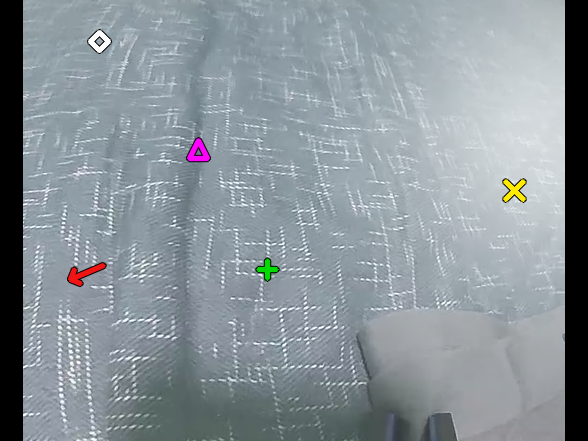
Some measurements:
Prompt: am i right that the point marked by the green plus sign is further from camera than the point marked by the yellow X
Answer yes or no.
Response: No.

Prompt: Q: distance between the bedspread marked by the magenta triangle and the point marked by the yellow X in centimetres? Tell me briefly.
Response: I get 13.1 cm.

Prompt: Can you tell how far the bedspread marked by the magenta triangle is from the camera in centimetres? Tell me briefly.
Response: Roughly 13.2 cm.

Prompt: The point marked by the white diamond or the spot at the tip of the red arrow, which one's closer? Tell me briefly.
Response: Looks like the spot at the tip of the red arrow.

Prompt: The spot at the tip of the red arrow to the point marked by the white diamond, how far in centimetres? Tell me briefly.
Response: About 10.5 cm.

